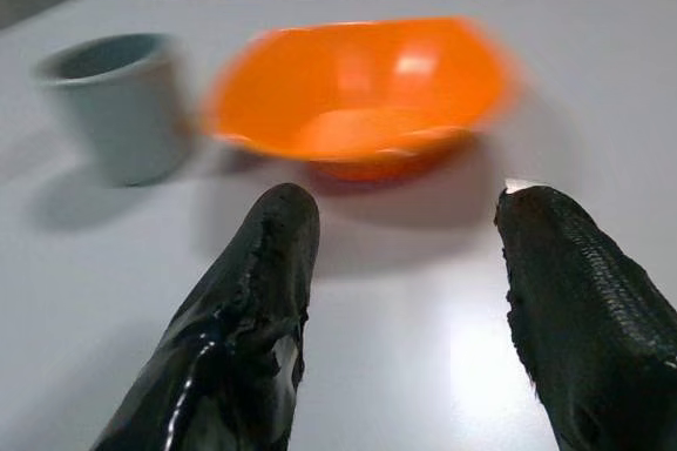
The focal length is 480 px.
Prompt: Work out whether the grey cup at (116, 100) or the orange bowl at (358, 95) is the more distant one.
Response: orange bowl

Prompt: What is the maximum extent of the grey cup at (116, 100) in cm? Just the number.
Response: 10.3

